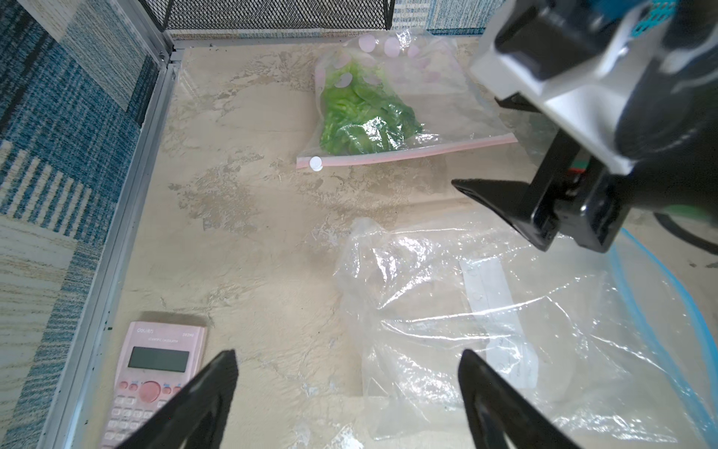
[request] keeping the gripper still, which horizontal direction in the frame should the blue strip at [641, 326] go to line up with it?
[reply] left
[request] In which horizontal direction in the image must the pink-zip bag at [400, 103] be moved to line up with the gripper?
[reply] left
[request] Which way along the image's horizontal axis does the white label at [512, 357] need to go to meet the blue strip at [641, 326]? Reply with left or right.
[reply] right
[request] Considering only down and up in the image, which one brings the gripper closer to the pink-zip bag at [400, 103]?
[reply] up
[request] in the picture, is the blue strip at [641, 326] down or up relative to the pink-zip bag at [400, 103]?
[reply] down
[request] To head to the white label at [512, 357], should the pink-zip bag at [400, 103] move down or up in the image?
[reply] down
